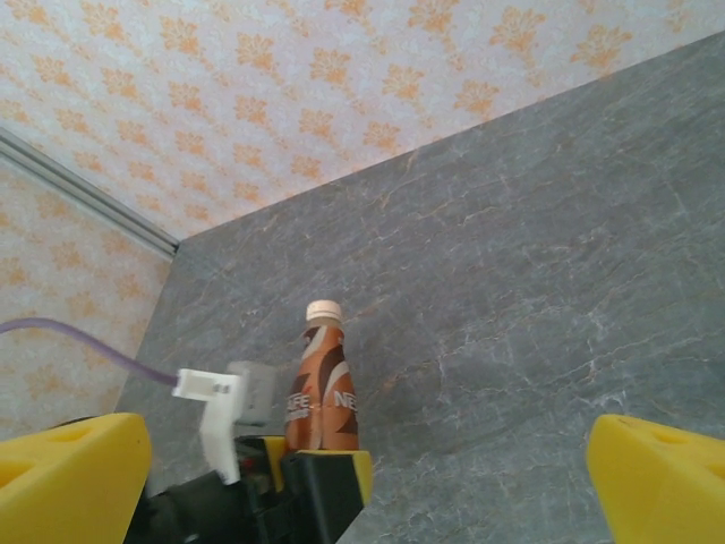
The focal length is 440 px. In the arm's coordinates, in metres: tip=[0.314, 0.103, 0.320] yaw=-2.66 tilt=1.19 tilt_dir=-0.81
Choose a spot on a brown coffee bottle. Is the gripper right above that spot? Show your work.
Brown coffee bottle: at (322, 387)
Where the gripper would land: below the image
Error right in the image ≈ -0.160 m
Error up in the image ≈ 0.108 m
Image right, in the arm's axes = (cos(yaw), sin(yaw)) = (cos(-2.66), sin(-2.66)) = (-0.886, -0.463)
Image up, in the arm's axes = (-sin(yaw), cos(yaw)) = (0.463, -0.886)
Move = error right × image right + error up × image up = -0.160 × (-0.886, -0.463) + 0.108 × (0.463, -0.886) = (0.192, -0.022) m
Target = tip + move = (0.314, 0.103) + (0.192, -0.022) = (0.506, 0.081) m
Distance to move = √(0.192² + (-0.022)²) = 0.193 m
Lined up (within 0.02 m)? 0.193 ≥ 0.02, so no
